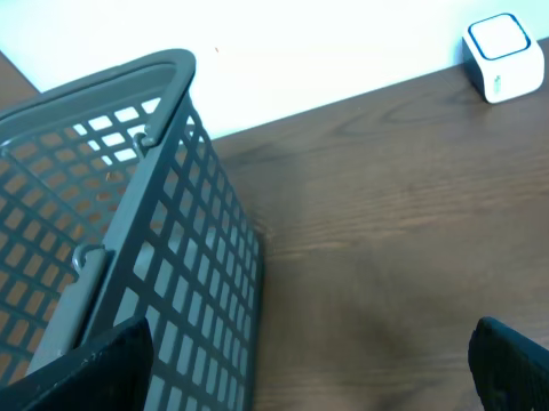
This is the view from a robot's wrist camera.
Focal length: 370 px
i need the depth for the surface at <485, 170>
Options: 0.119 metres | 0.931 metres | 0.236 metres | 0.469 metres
0.469 metres
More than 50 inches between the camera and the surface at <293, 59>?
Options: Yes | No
No
